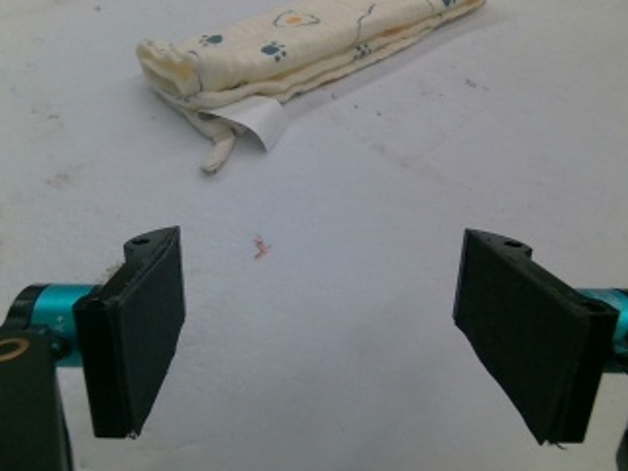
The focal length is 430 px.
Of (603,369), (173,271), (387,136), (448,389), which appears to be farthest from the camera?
(387,136)

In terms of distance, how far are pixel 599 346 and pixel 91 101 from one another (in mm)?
263

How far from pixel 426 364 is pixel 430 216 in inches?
2.89

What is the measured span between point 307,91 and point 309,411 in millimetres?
190

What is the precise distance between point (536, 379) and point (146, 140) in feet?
0.682

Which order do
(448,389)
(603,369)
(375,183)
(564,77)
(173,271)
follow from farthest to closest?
1. (564,77)
2. (375,183)
3. (448,389)
4. (173,271)
5. (603,369)

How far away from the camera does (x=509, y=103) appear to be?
27.2 centimetres

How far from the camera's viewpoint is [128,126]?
0.748ft

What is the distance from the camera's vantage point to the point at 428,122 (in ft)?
0.825

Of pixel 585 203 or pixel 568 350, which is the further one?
pixel 585 203

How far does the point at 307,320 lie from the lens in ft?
0.536

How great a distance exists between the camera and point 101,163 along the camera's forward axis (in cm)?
20.7

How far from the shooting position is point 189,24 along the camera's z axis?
310 millimetres

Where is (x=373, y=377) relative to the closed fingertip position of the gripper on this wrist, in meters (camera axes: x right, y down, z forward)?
(0.021, 0.043, 0.038)

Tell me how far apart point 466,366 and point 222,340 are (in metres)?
0.089

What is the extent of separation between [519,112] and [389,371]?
191mm

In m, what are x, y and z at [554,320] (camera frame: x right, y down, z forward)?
(0.041, 0.015, 0.076)

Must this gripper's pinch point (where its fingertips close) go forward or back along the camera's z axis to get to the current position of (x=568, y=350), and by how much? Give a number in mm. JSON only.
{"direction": "back", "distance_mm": 41}

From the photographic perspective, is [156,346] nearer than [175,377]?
Yes

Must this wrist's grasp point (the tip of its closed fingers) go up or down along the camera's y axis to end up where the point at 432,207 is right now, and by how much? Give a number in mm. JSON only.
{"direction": "up", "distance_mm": 21}

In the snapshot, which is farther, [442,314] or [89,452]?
[442,314]

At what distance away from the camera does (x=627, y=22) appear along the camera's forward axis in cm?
35.9

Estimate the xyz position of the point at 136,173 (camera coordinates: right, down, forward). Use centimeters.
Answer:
(-8.8, -3.1, 20.5)

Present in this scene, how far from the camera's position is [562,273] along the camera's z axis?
0.624 ft

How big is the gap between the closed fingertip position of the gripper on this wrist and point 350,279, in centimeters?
6.6

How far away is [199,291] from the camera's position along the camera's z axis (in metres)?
0.166

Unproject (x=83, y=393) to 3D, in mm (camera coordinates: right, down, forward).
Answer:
(-73, 50, 128)
